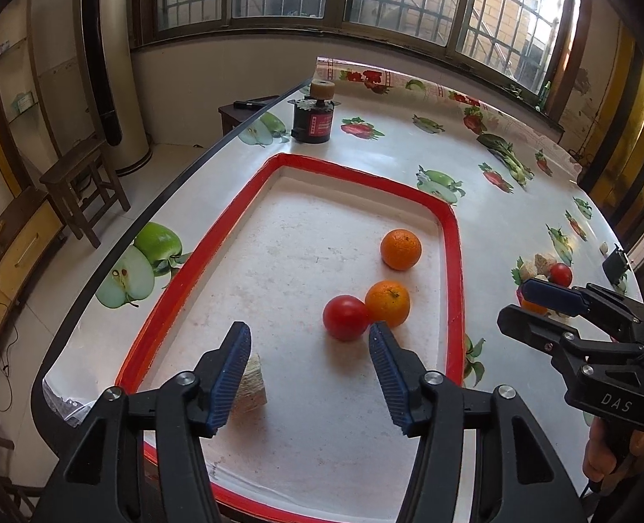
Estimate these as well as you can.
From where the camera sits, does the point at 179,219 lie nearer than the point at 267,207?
yep
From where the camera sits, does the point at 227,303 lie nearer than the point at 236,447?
nope
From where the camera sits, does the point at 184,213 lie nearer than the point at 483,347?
nope
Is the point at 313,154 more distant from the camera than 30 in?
nope
